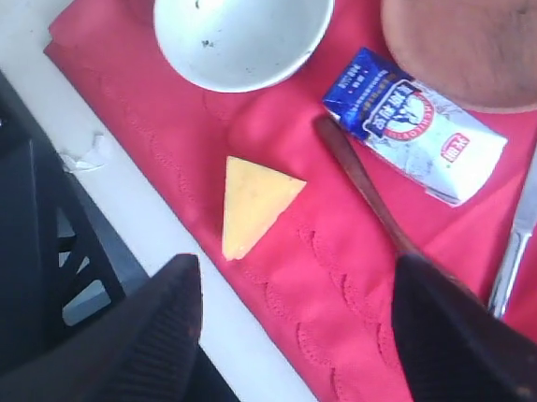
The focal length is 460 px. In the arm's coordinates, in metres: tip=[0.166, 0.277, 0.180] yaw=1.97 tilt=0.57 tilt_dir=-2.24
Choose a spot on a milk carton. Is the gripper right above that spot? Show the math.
Milk carton: pixel (414, 131)
Going straight down, the gripper lands at: (378, 249)
Gap right in the image ≈ 0.026 m
Gap up in the image ≈ 0.070 m
Image right, in the arm's axes = (cos(yaw), sin(yaw)) = (cos(1.97), sin(1.97)) = (-0.389, 0.921)
Image up, in the arm's axes = (-sin(yaw), cos(yaw)) = (-0.921, -0.389)
Move = gap right * image right + gap up * image up = 0.026 * (-0.389, 0.921) + 0.070 * (-0.921, -0.389) = (-0.075, -0.003) m
Goal = tip + move = (0.166, 0.277) + (-0.075, -0.003) = (0.091, 0.274) m
Length of the move = sqrt((-0.075)^2 + (-0.003)^2) = 0.075 m
Lined up (within 0.02 m)? 0.075 >= 0.02, so no
